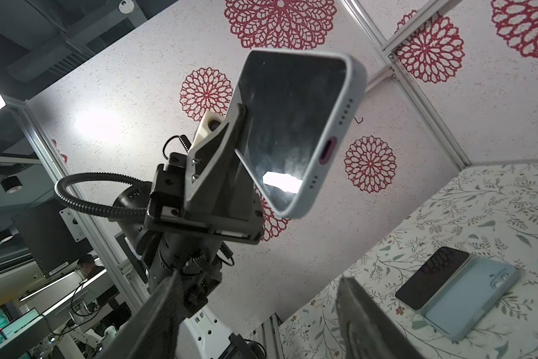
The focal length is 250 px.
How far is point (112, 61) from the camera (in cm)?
77.5
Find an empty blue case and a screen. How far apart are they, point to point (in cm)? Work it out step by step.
Empty blue case: at (469, 295), depth ~ 40.3 cm
Screen: at (288, 130), depth ~ 12.2 cm
Gap across the image ~ 39.8 cm
Depth gap = 40.3 - 12.2 = 28.1 cm
Distance = sqrt(gap across the image**2 + depth gap**2) = sqrt(39.8**2 + 28.1**2) = 48.7 cm
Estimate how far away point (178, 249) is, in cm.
21.5
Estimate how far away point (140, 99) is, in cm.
77.1
